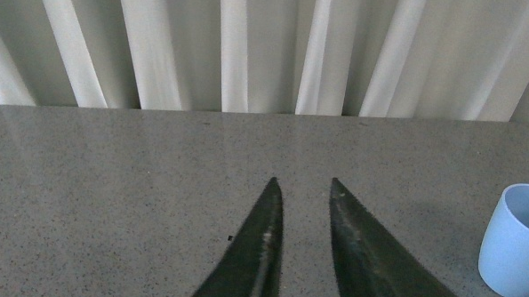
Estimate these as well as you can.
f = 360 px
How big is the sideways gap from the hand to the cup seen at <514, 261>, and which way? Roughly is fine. Right: 23cm
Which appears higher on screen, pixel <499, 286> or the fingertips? The fingertips
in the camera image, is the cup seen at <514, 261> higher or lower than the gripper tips Lower
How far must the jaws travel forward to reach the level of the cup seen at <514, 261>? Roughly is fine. 14cm
